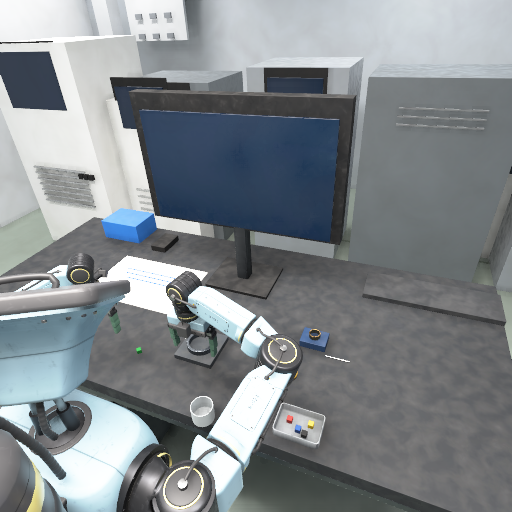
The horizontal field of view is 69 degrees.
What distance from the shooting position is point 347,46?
11.760 feet

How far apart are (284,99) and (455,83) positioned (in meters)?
1.53

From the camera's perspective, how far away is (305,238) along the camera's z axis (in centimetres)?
138.2

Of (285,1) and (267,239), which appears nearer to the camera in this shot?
(267,239)

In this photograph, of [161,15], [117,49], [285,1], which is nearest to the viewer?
[117,49]

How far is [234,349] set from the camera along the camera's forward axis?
1.29 meters

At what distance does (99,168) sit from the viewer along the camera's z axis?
2876mm

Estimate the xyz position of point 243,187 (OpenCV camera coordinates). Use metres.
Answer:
(-0.046, -0.251, 1.358)

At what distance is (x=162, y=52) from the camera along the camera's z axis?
14.122ft

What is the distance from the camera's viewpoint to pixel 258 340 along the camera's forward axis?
82.6cm

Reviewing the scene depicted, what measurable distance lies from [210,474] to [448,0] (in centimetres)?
395.6

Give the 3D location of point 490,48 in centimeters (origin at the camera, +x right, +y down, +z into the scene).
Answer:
(202.2, -179.0, 319.7)

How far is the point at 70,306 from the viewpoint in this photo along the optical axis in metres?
0.46

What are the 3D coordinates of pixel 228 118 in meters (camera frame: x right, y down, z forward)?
(-0.092, -0.459, 1.238)

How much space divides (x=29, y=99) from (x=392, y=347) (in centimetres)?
301.5

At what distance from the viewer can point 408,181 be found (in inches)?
99.02

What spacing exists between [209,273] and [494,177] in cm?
189.7

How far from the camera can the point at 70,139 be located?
2.83 m

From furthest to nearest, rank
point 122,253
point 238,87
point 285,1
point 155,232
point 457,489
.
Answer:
point 285,1 → point 238,87 → point 155,232 → point 122,253 → point 457,489

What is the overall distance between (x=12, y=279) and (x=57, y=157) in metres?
2.84

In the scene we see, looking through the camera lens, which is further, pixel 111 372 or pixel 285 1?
pixel 285 1

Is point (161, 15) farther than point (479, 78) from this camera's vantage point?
Yes

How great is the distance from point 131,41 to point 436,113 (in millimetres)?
2364
